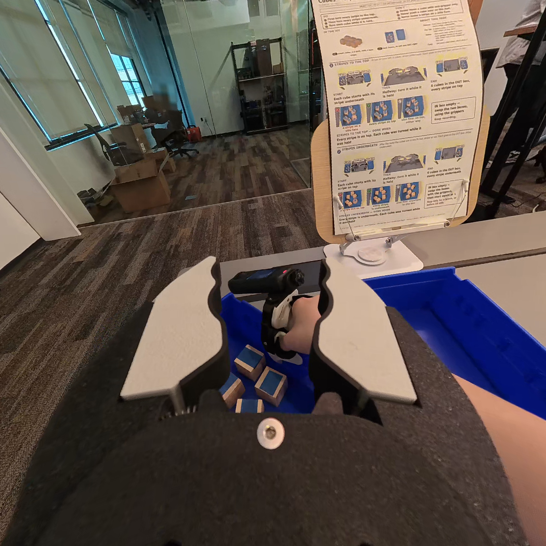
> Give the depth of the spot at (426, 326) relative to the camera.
45.6 cm
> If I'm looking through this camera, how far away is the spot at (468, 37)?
41.0 cm
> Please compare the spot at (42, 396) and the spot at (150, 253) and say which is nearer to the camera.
the spot at (42, 396)
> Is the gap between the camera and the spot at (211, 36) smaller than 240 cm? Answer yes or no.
no
